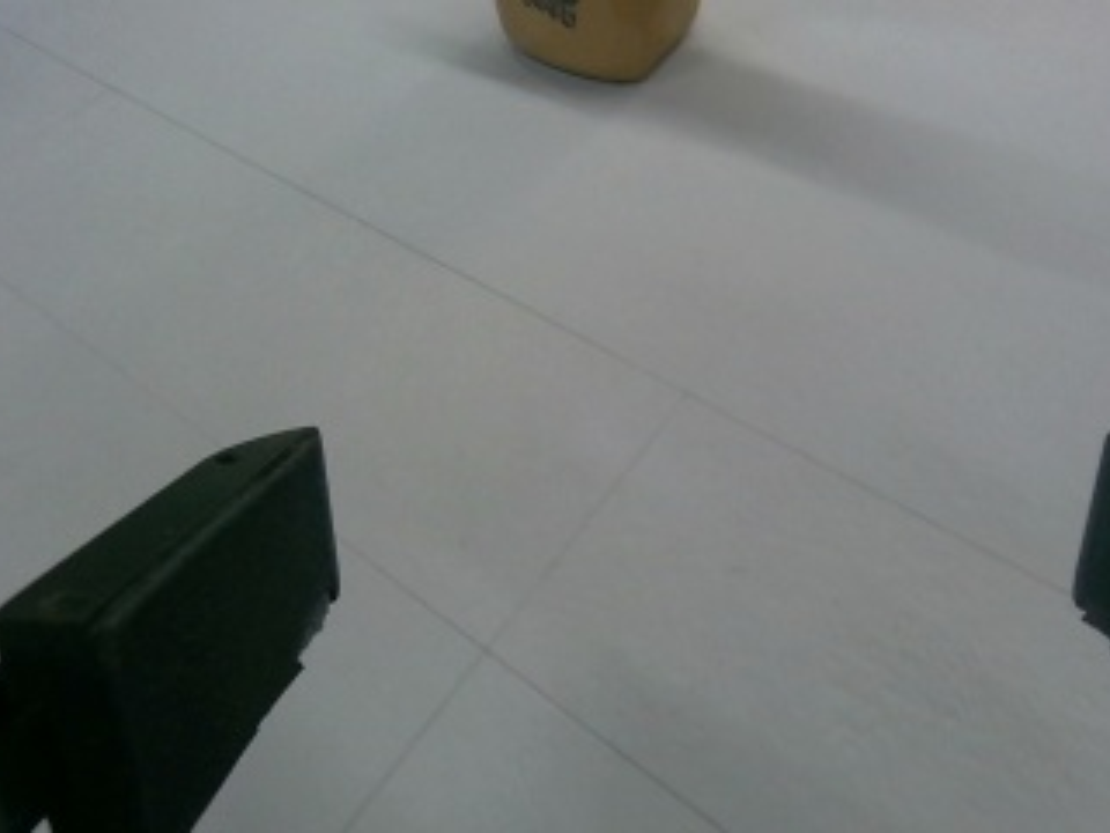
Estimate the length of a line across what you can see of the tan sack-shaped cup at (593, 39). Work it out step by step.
Physical size ≈ 6.9 cm
Endpoints: (511, 39), (678, 39)
Apparent size = 678 - 511 = 167 px
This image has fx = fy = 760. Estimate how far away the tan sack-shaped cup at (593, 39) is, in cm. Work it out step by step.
Depth = focal length * physical size / apparent size = 760 * 6.9 / 167 = 31.4 cm
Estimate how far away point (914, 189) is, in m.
0.266
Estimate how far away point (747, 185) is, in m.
0.273
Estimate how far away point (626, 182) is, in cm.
27.8
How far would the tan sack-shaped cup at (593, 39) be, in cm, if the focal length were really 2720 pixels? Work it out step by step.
Depth = focal length * physical size / apparent size = 2720 * 6.9 / 167 = 112.4 cm
